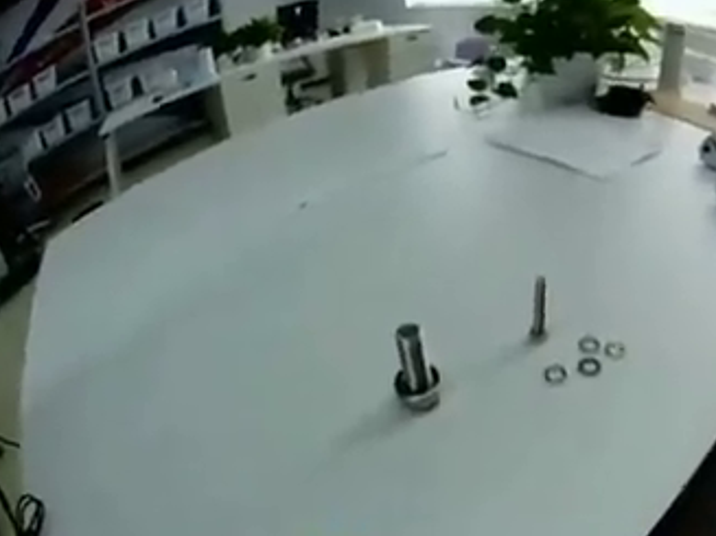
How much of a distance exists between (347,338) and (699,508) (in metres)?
0.325

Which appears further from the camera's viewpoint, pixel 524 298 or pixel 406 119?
pixel 406 119

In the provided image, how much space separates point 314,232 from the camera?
0.608 metres

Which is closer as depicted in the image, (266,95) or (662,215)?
(662,215)

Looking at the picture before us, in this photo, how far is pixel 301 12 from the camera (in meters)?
3.570

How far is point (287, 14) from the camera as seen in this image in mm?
3537

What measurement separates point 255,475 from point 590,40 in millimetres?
989

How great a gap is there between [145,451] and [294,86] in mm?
4527

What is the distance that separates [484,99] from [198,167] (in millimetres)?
643

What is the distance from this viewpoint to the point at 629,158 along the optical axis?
658 mm

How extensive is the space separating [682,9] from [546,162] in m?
2.396

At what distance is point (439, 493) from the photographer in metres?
0.276

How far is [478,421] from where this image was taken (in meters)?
0.315

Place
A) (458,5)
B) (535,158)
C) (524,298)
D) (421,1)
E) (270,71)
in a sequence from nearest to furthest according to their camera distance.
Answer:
(524,298) < (535,158) < (270,71) < (458,5) < (421,1)

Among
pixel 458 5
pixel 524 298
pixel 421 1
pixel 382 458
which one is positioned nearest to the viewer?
pixel 382 458

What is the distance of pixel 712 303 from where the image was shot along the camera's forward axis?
35.4 cm

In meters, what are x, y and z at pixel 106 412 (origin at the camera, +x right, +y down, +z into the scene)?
(-0.278, 0.130, 0.425)

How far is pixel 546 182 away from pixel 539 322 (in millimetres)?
325

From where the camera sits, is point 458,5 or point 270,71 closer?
point 270,71

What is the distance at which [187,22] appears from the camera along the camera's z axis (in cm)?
457.6

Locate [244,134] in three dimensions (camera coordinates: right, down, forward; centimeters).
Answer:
(-31.5, -35.2, 116.9)

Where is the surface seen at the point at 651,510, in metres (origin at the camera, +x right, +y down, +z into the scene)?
(0.179, 0.152, 0.218)

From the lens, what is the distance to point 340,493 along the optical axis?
0.966 ft
